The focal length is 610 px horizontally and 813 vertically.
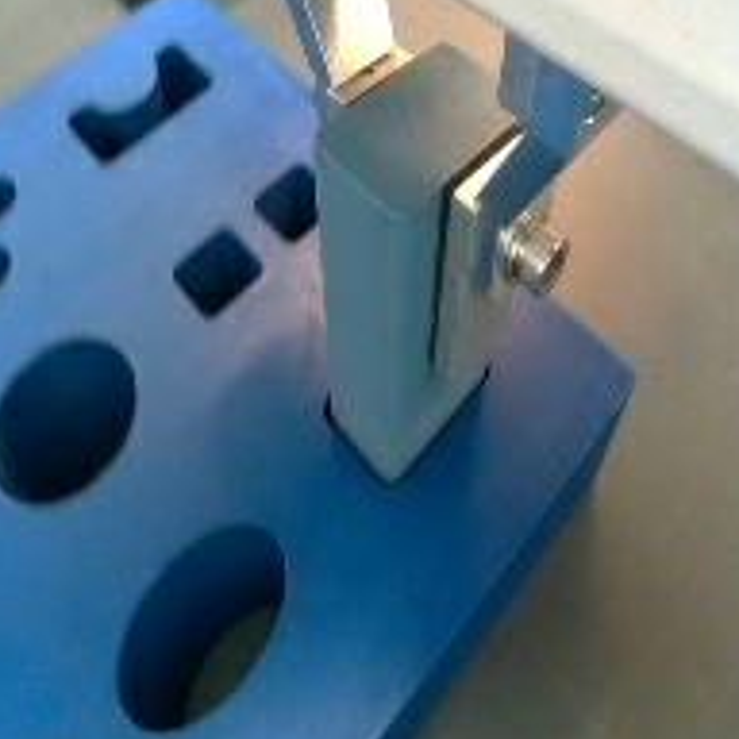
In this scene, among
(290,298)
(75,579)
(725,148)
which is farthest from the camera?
(290,298)

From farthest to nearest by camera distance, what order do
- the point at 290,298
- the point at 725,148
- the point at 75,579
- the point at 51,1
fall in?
1. the point at 51,1
2. the point at 290,298
3. the point at 75,579
4. the point at 725,148

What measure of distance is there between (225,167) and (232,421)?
0.267ft

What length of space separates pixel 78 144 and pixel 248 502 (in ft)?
0.447

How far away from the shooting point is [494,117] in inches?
4.97

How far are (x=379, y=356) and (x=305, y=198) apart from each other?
10.3 cm

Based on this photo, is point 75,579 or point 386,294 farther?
point 75,579

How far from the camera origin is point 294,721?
134 millimetres

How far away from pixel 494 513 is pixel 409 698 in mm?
42

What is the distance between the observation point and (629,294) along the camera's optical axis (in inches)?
9.78

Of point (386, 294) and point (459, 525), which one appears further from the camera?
point (459, 525)

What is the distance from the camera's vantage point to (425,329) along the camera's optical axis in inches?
5.37

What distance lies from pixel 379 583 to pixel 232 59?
0.175 m

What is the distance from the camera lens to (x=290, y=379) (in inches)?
6.95

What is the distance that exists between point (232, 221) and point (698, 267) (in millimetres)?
190

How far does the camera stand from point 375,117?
12.8 centimetres

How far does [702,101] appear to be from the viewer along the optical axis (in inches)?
2.53

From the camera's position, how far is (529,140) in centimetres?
11.1

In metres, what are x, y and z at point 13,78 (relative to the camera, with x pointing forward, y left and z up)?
(0.334, 0.193, 0.118)

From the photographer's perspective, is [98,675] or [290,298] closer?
[98,675]

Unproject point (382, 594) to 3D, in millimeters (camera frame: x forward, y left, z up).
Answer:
(147, -3, -42)

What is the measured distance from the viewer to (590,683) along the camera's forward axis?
18.2 cm

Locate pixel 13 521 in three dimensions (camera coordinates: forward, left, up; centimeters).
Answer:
(16.0, 9.5, -3.1)
